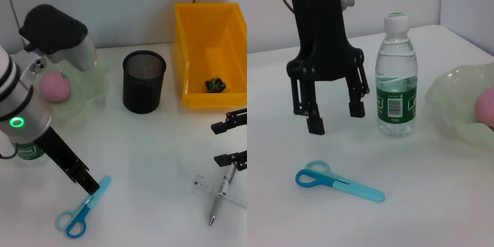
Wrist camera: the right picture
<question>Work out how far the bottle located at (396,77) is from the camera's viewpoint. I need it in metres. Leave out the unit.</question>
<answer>0.425</answer>
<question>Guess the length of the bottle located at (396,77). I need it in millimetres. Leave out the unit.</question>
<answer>178</answer>
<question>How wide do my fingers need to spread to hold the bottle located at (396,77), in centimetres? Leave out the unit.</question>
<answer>5.8</answer>
